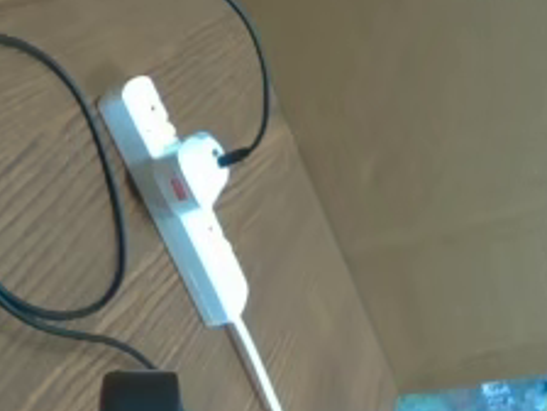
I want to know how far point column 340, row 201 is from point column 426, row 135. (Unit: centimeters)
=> About 13.2 centimetres.
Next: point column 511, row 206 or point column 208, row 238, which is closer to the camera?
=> Point column 208, row 238.
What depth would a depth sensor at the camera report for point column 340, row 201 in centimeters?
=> About 101.2 centimetres.
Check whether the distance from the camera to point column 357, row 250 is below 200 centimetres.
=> Yes.
